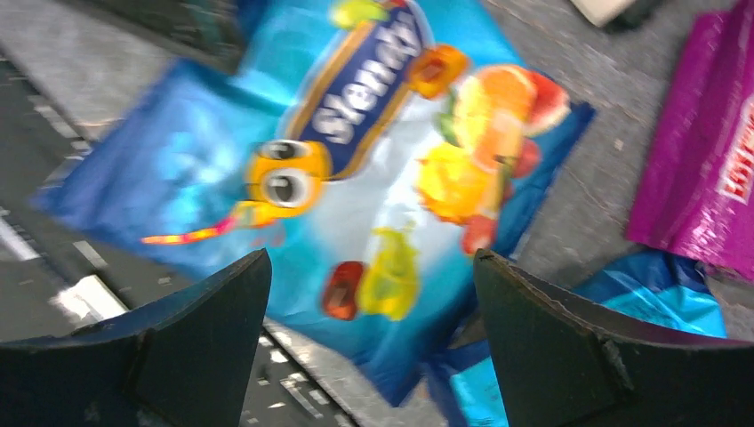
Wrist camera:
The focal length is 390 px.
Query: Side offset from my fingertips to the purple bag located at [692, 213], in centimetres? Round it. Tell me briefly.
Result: My estimate is 15cm right.
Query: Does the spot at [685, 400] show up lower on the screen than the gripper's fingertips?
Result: Yes.
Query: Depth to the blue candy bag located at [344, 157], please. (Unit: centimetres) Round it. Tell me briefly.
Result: The depth is 16cm.
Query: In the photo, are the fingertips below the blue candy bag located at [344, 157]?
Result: Yes.
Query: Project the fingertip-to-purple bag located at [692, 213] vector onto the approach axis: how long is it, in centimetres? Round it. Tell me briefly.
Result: 4cm forward.
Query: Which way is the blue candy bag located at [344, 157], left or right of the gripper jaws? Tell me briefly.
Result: It's left for the blue candy bag located at [344, 157].
